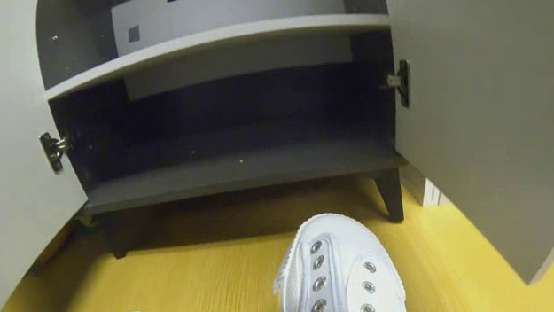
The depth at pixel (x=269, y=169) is 35.7 centimeters.
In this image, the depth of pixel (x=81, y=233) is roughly 50.6 centimeters.
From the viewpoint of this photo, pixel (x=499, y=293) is 22.2 centimeters away.
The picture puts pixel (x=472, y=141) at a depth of 18.6 centimeters.
